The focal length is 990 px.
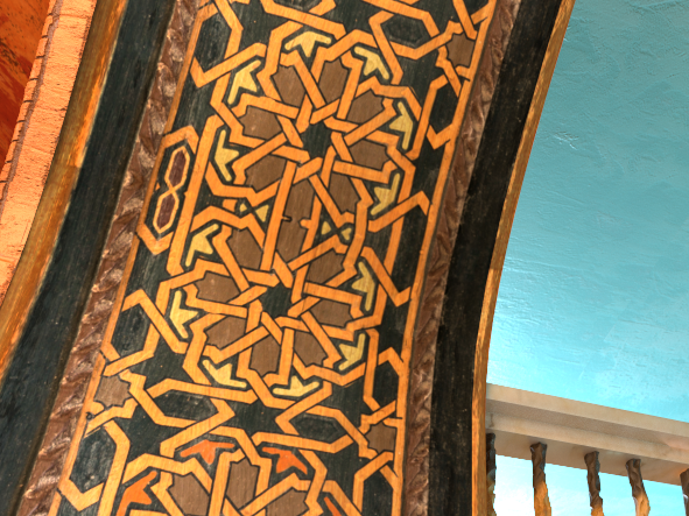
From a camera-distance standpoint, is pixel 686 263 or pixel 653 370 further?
pixel 653 370

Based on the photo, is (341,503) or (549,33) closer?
(341,503)

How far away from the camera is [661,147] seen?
3.77 metres

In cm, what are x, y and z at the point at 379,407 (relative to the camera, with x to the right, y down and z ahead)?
(9, 38, 259)

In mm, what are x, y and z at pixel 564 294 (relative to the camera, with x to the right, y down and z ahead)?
(953, 156, 4372)

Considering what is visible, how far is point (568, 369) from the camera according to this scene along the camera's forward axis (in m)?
4.72

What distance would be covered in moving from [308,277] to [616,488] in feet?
11.0

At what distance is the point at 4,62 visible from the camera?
458 centimetres

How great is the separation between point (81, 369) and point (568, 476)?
3502mm

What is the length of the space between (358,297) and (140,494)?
753 millimetres

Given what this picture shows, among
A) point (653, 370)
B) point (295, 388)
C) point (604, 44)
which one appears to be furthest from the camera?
point (653, 370)

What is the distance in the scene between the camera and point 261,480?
7.75ft

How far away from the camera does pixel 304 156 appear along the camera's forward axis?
280cm

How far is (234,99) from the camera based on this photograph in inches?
109

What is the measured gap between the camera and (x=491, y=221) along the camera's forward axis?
285 cm

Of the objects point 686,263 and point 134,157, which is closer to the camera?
point 134,157

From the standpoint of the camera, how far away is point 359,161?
9.22ft

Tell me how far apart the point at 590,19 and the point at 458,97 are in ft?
2.89

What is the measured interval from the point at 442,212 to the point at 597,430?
77 cm

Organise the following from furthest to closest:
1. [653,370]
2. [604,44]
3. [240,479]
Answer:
[653,370], [604,44], [240,479]

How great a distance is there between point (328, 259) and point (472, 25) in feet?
2.47

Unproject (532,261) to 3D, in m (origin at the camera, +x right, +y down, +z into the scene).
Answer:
(0.78, 0.01, 4.25)

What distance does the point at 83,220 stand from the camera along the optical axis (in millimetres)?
2682
